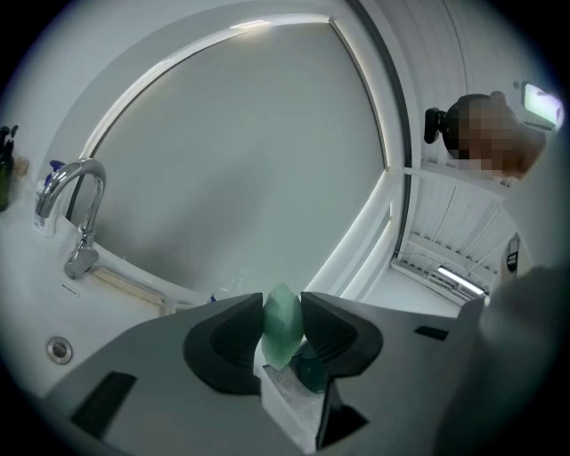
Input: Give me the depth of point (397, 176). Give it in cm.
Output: Roughly 122.6 centimeters from the viewpoint.
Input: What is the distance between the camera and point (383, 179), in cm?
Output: Around 127.9 centimeters.
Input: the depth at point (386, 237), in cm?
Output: Somewhere near 184.2 centimeters.
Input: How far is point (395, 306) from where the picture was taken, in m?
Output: Maybe 2.362 meters.
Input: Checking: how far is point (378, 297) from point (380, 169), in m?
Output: That's roughly 3.025 meters.
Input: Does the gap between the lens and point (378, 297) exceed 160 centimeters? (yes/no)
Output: yes
